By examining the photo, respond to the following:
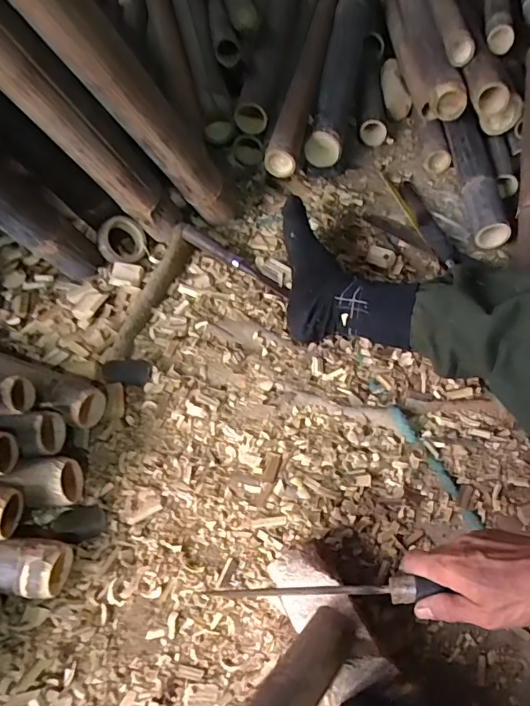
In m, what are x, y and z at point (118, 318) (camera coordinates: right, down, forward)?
(-0.218, -0.048, 0.780)

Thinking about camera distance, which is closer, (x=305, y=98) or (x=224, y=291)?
(x=224, y=291)

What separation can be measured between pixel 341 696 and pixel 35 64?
750mm

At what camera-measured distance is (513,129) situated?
91.7 centimetres

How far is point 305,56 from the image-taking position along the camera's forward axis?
99.4 cm

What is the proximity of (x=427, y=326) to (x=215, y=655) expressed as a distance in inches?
18.04

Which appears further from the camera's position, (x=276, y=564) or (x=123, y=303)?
(x=123, y=303)

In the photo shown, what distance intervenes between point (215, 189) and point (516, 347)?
1.774 ft

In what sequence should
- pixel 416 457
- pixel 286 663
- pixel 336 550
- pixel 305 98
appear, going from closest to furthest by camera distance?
pixel 286 663, pixel 336 550, pixel 416 457, pixel 305 98

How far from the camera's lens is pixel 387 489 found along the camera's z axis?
1.964ft

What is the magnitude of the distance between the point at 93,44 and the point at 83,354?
382 millimetres

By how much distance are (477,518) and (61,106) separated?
0.720 meters

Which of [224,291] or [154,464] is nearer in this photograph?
[154,464]

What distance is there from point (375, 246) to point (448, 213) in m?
0.181

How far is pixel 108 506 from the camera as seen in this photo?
61.3 cm

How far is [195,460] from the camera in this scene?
2.100 feet

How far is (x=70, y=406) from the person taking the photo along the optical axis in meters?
0.627

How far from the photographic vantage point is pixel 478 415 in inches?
25.56

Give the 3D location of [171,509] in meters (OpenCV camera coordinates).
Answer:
(-0.115, 0.200, 0.608)

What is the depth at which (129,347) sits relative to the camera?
743 millimetres

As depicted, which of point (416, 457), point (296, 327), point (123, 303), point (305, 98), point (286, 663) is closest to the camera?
point (286, 663)

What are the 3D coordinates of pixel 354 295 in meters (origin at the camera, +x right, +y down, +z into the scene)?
(0.129, -0.078, 0.672)

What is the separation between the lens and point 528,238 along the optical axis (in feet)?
2.629
